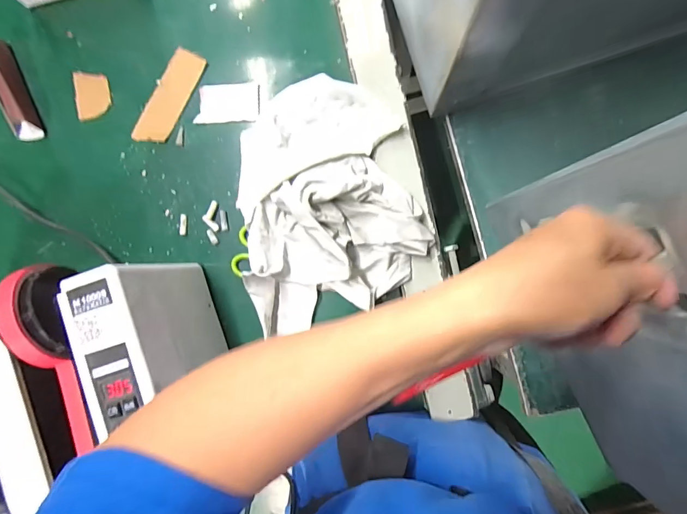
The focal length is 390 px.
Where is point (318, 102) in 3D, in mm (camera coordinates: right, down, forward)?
(-26, -165, 419)

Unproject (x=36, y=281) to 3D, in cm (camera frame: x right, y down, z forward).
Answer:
(-24.3, 2.0, 31.1)

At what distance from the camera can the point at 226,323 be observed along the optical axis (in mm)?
437

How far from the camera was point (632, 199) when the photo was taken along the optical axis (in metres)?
0.201

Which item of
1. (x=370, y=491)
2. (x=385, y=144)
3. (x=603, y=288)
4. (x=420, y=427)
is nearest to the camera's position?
(x=603, y=288)

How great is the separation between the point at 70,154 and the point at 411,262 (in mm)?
421

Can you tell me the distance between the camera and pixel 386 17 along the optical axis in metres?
0.426

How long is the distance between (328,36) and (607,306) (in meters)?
0.404

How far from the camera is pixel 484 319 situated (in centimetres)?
16.5

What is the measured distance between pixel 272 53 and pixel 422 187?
227mm

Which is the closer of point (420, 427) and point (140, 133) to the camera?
point (420, 427)

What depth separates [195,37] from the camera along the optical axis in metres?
0.450

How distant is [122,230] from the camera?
46.4 centimetres

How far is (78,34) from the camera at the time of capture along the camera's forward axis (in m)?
0.464

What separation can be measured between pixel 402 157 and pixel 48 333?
0.356 metres

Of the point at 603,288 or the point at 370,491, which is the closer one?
the point at 603,288

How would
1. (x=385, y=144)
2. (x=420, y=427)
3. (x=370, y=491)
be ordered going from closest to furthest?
1. (x=370, y=491)
2. (x=420, y=427)
3. (x=385, y=144)

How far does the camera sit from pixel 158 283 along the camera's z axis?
1.402 feet

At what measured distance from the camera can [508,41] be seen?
0.301m

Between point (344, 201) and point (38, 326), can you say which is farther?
point (344, 201)

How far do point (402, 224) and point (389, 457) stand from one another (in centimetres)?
20.7

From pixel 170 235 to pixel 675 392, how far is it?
18.36 inches

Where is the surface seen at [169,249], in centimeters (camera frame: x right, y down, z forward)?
(-20.0, -0.9, 45.3)
